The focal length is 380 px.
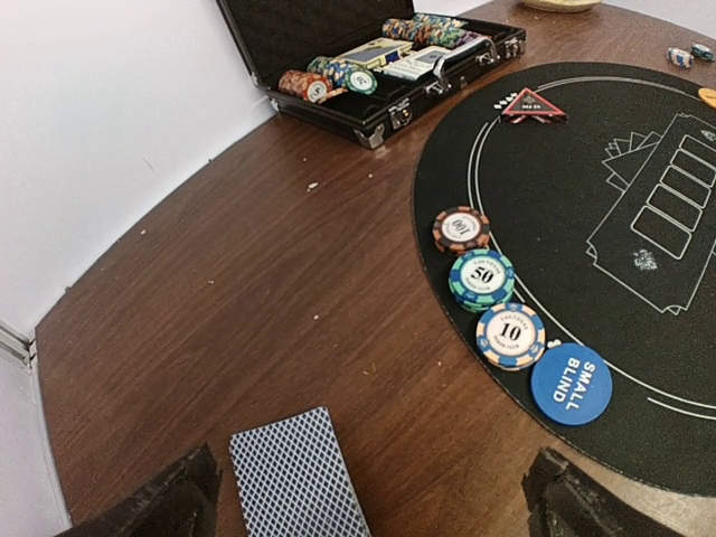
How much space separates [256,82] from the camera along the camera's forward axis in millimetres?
431

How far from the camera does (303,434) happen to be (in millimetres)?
192

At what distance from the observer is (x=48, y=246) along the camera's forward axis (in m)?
0.349

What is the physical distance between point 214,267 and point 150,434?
5.96 inches

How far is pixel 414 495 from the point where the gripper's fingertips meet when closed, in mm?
106

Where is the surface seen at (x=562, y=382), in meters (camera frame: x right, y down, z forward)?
(0.108, 0.056, 0.184)

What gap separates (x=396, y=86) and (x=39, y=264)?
49.0cm

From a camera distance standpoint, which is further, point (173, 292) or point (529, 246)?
point (173, 292)

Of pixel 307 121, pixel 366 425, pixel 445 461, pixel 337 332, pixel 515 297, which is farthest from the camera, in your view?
pixel 307 121

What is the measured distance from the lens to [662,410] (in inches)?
6.28

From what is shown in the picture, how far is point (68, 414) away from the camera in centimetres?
25.9

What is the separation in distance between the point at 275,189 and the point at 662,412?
1.184 feet

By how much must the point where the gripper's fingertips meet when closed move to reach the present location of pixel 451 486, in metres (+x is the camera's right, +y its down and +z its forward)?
(0.043, 0.055, 0.082)

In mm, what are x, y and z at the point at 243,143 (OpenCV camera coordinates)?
(-154, -170, 431)

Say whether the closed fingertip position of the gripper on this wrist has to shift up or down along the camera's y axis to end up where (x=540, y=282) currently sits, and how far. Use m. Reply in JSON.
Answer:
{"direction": "up", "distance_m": 0.052}

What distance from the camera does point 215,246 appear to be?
1.079 ft

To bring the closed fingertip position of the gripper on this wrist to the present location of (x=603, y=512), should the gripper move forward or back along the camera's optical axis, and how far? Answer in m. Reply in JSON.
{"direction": "back", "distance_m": 0.037}

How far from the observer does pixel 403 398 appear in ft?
0.688

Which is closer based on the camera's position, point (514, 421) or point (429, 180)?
point (514, 421)

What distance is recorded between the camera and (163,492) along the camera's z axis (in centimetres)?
6.6

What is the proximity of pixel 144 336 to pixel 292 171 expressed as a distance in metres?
0.212

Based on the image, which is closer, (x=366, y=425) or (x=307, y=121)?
(x=366, y=425)

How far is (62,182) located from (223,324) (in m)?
0.293

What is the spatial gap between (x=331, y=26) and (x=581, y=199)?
15.91 inches

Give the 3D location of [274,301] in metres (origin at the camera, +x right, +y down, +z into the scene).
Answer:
(-0.069, 0.016, 0.274)

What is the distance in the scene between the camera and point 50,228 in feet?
1.123

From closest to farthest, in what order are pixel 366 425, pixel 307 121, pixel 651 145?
pixel 366 425 → pixel 651 145 → pixel 307 121
